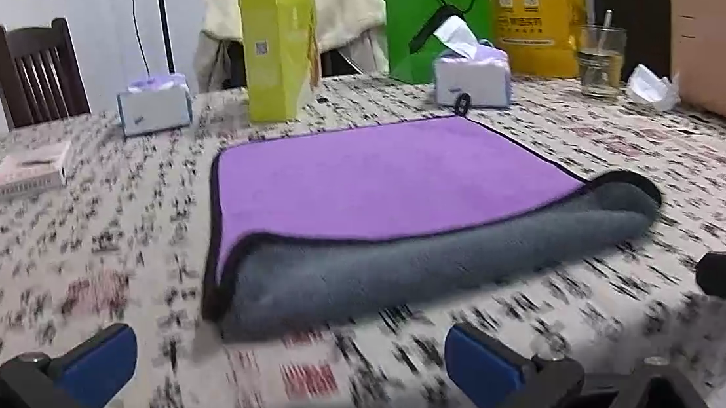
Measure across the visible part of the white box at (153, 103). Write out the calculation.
Physical span ≈ 10.2 cm
Edges: (119, 110), (191, 97)
Span in pixels = √((191 − 119)² + (110 − 97)²) = 73 px
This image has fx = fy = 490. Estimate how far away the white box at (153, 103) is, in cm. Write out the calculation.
Depth = focal length × physical span / span in pixels = 490 × 10.2 / 73 = 68.5 cm
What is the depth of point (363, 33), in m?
1.563
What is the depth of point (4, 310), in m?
0.271
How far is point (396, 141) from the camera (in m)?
0.483
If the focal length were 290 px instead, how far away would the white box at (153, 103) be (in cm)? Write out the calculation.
Depth = focal length × physical span / span in pixels = 290 × 10.2 / 73 = 40.5 cm
